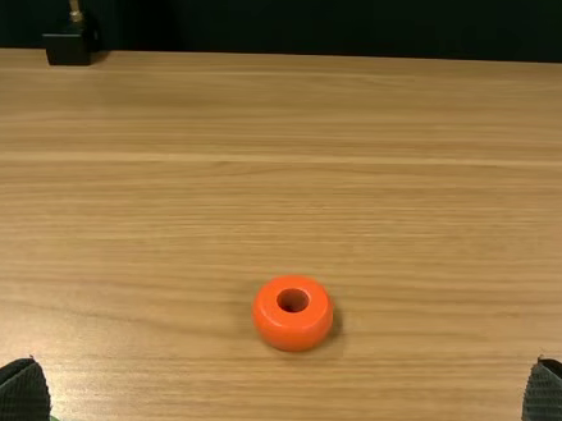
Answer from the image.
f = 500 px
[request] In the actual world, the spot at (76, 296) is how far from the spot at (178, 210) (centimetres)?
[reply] 9.5
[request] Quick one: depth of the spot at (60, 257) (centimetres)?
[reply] 31.8
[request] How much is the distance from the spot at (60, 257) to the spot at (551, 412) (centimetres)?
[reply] 29.9
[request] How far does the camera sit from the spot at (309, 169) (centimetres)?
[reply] 40.4
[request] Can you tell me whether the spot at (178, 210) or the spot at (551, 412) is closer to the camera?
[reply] spot at (551, 412)
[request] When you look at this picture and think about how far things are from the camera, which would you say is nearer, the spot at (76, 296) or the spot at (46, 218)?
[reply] spot at (76, 296)
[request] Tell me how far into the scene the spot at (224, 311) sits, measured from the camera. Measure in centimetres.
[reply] 28.7
